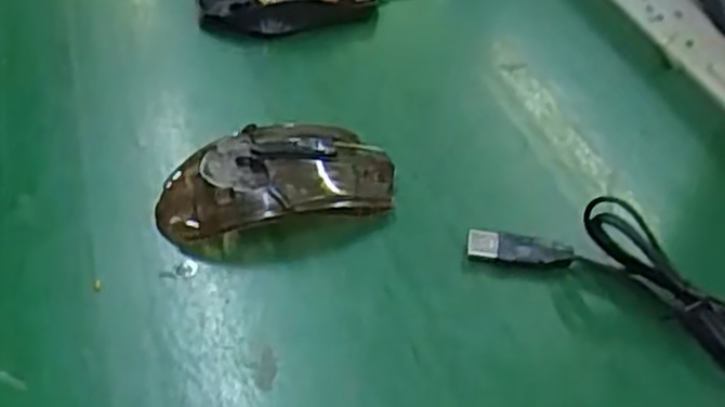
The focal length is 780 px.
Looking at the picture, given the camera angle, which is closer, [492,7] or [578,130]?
[578,130]

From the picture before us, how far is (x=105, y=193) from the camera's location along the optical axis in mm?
368

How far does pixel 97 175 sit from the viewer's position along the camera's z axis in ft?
1.229

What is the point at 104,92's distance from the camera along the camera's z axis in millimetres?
425

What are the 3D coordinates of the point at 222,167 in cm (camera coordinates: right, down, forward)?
(-6.3, -1.6, 34.8)

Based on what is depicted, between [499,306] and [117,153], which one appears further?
[117,153]

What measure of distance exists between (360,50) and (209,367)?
235mm

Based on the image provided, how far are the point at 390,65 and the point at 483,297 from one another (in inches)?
6.89

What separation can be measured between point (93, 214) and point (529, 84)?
0.247 m

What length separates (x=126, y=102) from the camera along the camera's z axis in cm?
41.3

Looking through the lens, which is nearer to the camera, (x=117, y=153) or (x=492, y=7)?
(x=117, y=153)

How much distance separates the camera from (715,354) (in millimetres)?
316

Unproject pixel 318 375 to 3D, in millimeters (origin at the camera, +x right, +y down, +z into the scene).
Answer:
(-17, 67, 302)

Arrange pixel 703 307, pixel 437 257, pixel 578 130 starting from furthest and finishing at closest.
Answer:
pixel 578 130 > pixel 437 257 > pixel 703 307

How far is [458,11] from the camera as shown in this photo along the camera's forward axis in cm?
49.9

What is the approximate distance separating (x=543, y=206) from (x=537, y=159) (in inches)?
1.40

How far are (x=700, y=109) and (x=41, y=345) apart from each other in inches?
14.28

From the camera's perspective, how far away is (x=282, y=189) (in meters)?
0.340

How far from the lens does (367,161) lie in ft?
1.219

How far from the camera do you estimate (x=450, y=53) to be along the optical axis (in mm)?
460

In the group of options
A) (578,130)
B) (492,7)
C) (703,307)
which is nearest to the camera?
(703,307)

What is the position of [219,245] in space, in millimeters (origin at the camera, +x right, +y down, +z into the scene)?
(-64, 19, 348)

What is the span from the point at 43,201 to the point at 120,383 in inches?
4.49
